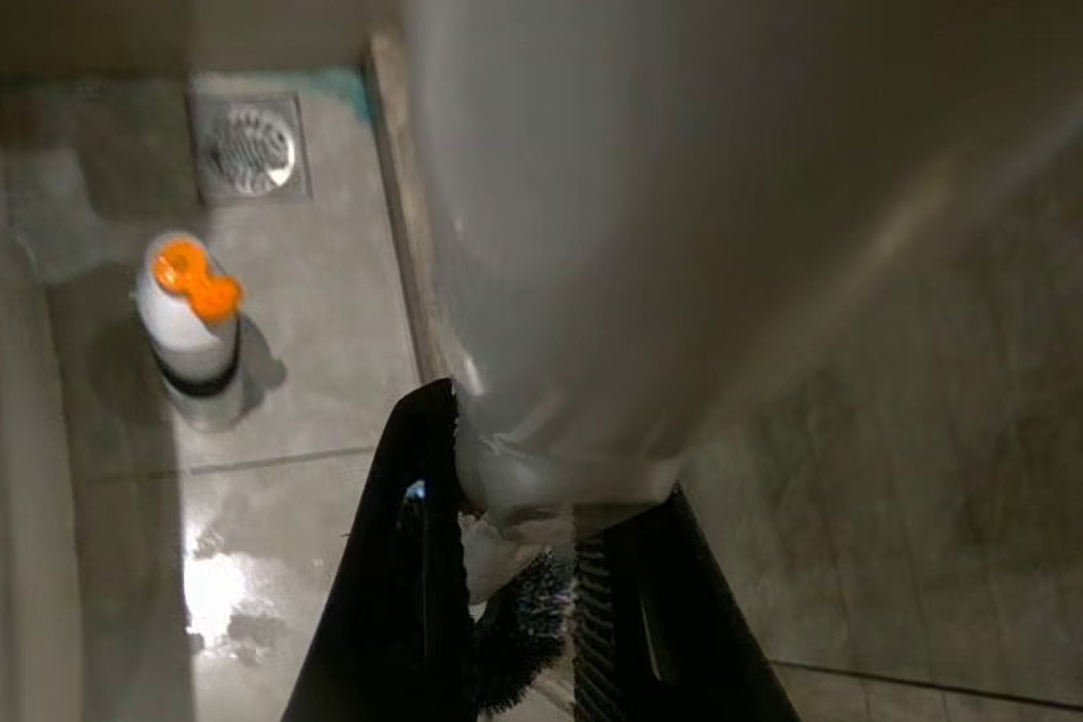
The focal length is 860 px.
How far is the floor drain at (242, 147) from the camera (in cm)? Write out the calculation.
Physical size ≈ 9.4 cm
Opposite edges: (197, 150), (301, 145)
Apparent size = √((301 − 197)² + (150 − 145)²) = 104 px
Distance from the camera = focal length × physical size / apparent size = 860 × 9.4 / 104 = 77.7 cm
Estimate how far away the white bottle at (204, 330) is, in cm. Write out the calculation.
Physical size ≈ 5.4 cm
Opposite edges: (148, 331), (239, 330)
Apparent size = √((239 − 148)² + (331 − 330)²) = 91 px
Distance from the camera = focal length × physical size / apparent size = 860 × 5.4 / 91 = 51.0 cm
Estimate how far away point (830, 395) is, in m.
0.837
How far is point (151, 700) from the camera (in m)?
0.688
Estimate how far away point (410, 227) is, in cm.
75.5
